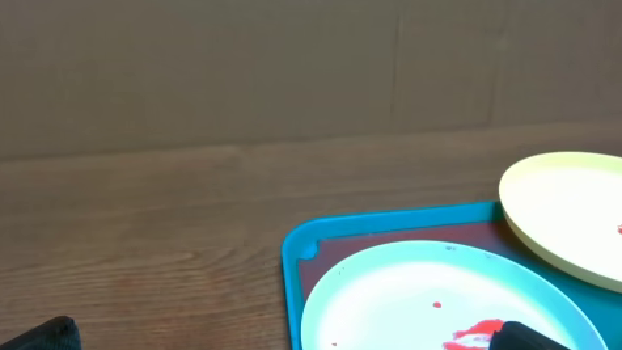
Which sits closer to the camera, the spot at pixel (x=359, y=113) or the spot at pixel (x=563, y=316), in this frame?
The spot at pixel (x=563, y=316).
What's the depth of the spot at pixel (x=482, y=108) in this frame (cm)?
63.9 cm.
If I'm looking through this camera, how far away is the spot at pixel (x=403, y=226) (cm)?
41.3 cm.
